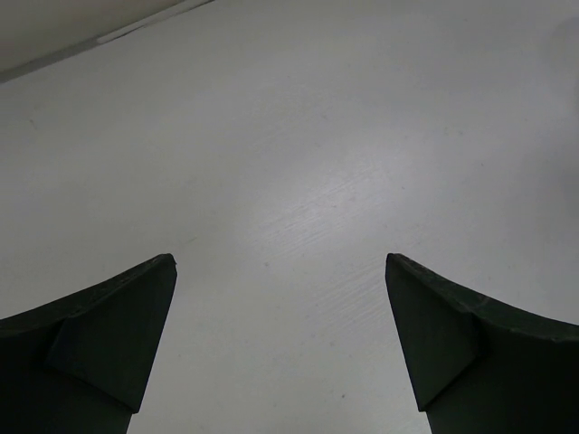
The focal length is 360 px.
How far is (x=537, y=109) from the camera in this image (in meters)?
0.427

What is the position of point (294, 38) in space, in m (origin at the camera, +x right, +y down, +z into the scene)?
(0.003, -0.229, 0.438)

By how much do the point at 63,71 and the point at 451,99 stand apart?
463 mm

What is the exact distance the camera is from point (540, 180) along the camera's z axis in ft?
1.324

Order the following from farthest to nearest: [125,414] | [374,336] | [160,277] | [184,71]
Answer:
1. [184,71]
2. [374,336]
3. [160,277]
4. [125,414]

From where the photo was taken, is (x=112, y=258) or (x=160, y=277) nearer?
(x=160, y=277)

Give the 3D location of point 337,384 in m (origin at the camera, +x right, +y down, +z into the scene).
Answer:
(0.044, 0.157, 0.340)

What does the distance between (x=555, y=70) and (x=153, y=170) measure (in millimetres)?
507

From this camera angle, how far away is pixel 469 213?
0.390m

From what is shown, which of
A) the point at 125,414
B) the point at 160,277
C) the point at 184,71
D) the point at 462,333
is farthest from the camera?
the point at 184,71

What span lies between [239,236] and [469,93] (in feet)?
1.071

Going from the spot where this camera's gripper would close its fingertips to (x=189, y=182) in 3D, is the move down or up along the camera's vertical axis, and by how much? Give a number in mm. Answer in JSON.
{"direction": "up", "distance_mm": 60}

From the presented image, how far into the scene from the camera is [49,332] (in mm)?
74

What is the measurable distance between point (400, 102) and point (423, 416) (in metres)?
0.383

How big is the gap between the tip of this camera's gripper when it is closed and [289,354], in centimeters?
22.7

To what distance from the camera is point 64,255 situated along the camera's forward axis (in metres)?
0.360

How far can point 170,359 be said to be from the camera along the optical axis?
0.340 m

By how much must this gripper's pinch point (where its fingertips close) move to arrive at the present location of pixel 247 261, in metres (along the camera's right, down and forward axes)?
(-0.040, 0.025, 0.217)

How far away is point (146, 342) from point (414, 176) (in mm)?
348

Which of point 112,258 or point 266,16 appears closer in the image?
point 112,258

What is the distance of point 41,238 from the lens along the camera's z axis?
1.190ft

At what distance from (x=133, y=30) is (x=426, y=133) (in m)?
0.377

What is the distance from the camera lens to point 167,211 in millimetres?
376

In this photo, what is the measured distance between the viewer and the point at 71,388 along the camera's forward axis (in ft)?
0.265

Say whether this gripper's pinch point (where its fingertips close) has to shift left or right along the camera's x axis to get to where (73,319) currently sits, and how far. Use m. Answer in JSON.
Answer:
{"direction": "left", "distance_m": 0.045}

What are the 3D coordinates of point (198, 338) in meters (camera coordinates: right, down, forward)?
(-0.092, 0.114, 0.345)

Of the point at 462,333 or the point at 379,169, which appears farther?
the point at 379,169
